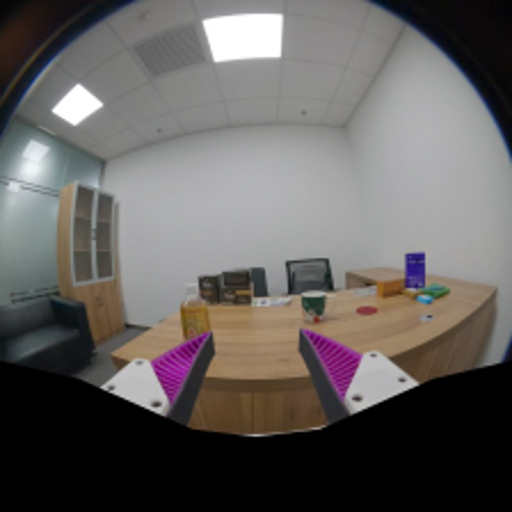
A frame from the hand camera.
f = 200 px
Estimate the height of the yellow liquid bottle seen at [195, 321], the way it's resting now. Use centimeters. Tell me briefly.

It's 16.0 centimetres tall.

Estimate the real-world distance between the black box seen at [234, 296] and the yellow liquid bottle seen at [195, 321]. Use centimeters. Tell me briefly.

Straight line: 51.4 centimetres.

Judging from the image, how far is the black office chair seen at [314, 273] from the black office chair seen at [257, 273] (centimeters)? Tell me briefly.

58.6 centimetres or so.

